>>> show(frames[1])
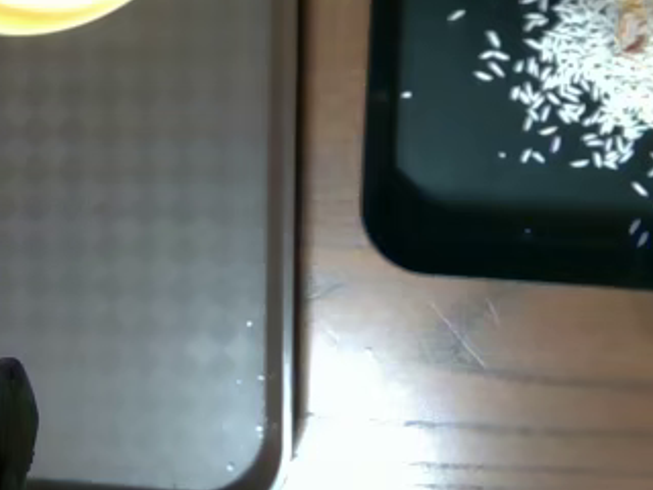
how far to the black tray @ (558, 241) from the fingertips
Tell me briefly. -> The gap is 20.1 centimetres.
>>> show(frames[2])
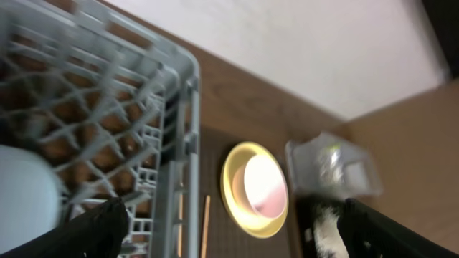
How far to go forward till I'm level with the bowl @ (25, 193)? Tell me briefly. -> It's 6.5 centimetres.
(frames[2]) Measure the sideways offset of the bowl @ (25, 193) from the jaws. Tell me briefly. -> It's 15.6 centimetres to the left.
